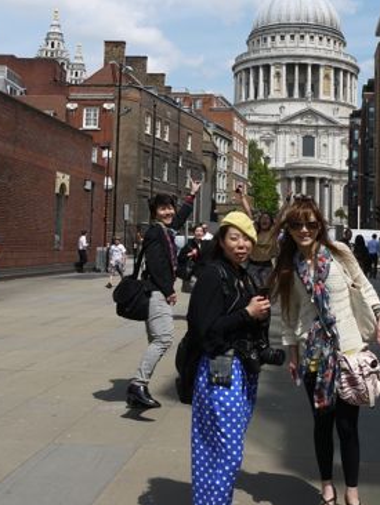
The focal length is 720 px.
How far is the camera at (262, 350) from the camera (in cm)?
329.0
